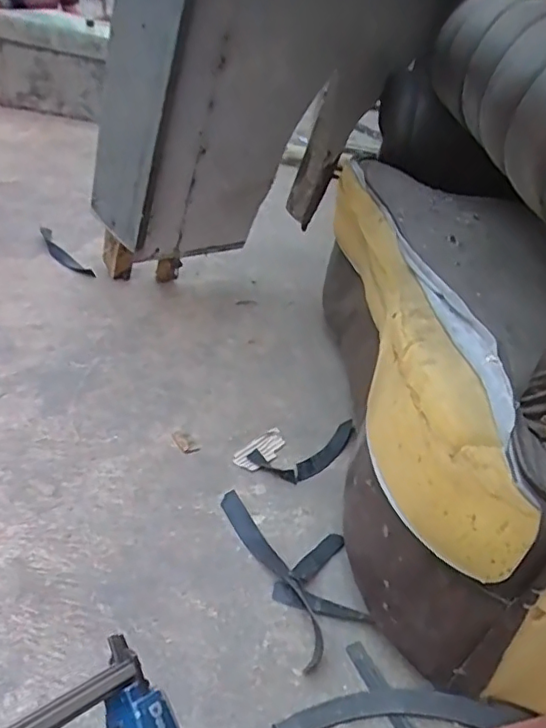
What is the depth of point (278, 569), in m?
0.793
